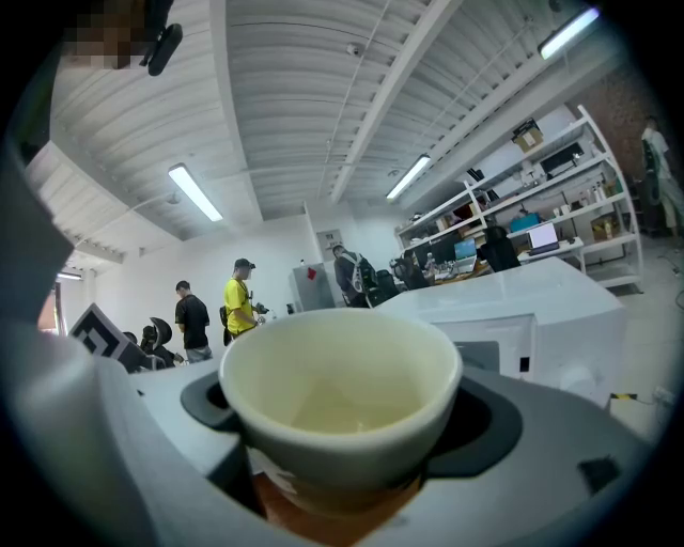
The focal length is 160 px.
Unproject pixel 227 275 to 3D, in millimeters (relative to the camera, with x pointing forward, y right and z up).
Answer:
(2522, -2050, -61)

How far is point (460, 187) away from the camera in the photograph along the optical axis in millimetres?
3202

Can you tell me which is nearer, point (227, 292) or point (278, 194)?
point (227, 292)

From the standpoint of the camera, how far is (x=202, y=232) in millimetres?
2507

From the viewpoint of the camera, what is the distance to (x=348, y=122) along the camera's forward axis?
1.573 m

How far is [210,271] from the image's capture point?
2435 millimetres

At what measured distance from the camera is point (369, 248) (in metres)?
3.321

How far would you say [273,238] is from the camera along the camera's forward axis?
2897 mm

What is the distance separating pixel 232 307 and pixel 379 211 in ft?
11.601

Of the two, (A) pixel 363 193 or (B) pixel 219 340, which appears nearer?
(B) pixel 219 340

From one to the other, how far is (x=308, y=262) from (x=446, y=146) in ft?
10.726

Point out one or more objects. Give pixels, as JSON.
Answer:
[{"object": "cup", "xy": [339, 394]}]

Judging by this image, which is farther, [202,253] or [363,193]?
[363,193]

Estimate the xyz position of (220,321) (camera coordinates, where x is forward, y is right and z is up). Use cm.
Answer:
(234.0, -209.7, -85.3)

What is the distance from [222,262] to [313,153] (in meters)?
2.383

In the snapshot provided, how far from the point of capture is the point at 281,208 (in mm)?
3102

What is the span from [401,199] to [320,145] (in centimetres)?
279.4

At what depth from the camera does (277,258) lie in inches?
112.17
